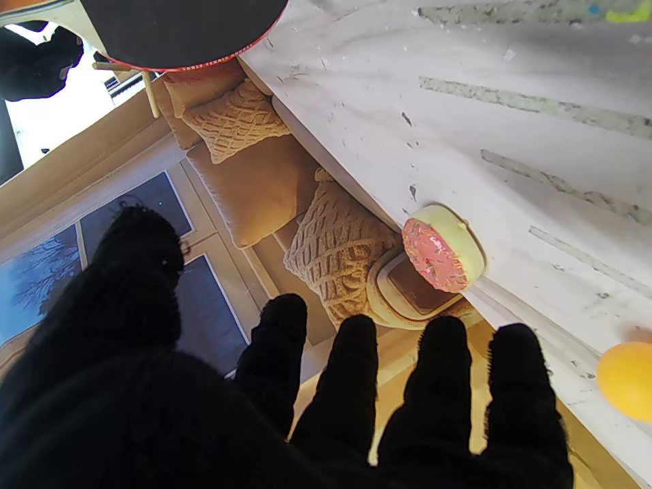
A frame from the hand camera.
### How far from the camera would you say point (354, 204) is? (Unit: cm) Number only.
63.5

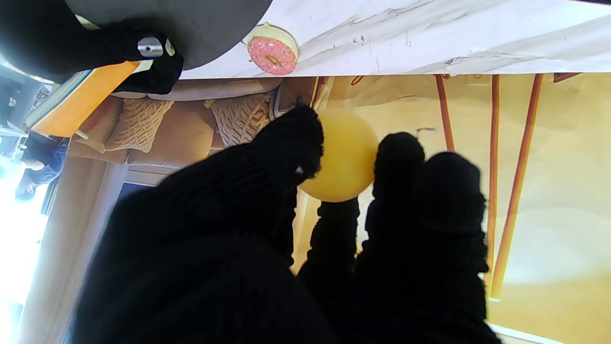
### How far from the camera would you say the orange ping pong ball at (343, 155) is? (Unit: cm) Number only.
11.4

